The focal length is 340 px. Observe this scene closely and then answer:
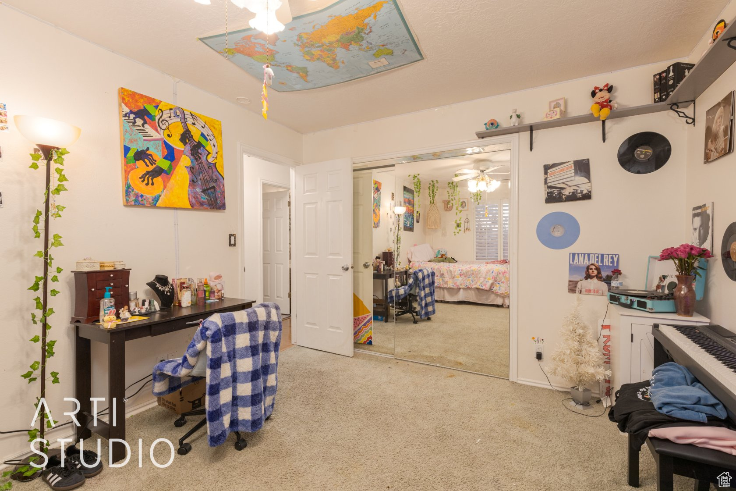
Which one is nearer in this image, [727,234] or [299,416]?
[727,234]

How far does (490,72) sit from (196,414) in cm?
319

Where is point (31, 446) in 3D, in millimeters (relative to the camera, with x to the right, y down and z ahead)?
(-1823, 1092, 1847)

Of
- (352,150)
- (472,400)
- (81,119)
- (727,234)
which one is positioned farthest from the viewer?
(352,150)

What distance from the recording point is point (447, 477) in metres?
1.74

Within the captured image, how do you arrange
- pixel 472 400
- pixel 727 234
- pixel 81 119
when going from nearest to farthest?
pixel 727 234 < pixel 81 119 < pixel 472 400

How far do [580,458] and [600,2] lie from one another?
8.21 ft

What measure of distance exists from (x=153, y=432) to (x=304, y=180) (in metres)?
2.67

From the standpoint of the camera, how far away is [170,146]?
2604mm

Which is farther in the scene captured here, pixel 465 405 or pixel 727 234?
pixel 465 405

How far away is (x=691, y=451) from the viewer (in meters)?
1.17

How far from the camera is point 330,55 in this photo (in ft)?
7.66

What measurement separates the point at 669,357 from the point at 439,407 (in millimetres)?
1430

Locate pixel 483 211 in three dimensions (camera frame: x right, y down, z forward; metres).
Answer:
(1.60, -0.47, 4.69)

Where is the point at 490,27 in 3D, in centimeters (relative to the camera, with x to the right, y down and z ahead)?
(74, -132, 207)

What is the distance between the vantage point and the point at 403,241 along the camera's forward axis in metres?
4.84

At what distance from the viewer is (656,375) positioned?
156 centimetres

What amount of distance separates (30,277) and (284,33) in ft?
6.76

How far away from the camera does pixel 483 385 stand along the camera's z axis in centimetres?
289

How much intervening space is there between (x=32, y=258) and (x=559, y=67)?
367cm

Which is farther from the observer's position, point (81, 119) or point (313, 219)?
point (313, 219)

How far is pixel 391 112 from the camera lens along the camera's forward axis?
135 inches

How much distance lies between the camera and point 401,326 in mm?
4492
